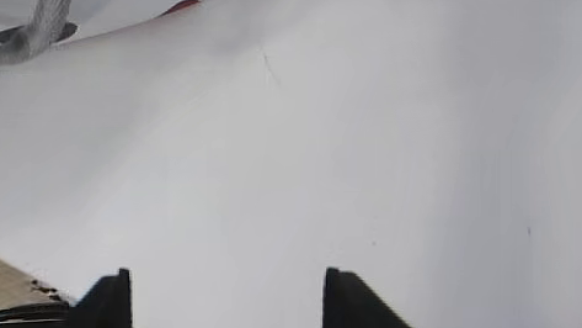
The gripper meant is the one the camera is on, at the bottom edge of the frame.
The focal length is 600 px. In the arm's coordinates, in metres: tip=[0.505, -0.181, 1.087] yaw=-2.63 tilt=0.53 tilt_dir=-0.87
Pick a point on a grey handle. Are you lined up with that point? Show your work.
Grey handle: pixel (31, 41)
Going straight down, the gripper lands at: (262, 261)
Error right in the picture ≈ -0.120 m
Error up in the picture ≈ 0.122 m
Picture right, in the arm's axes = (cos(yaw), sin(yaw)) = (cos(-2.63), sin(-2.63)) = (-0.872, -0.490)
Picture up, in the arm's axes = (-sin(yaw), cos(yaw)) = (0.490, -0.872)
Move = error right × picture right + error up × picture up = -0.120 × (-0.872, -0.490) + 0.122 × (0.490, -0.872) = (0.164, -0.048) m
Target = tip + move = (0.505, -0.181) + (0.164, -0.048) = (0.669, -0.229) m
Distance to move = √(0.164² + (-0.048)²) = 0.171 m
Lined up (within 0.02 m)? 0.171 ≥ 0.02, so no
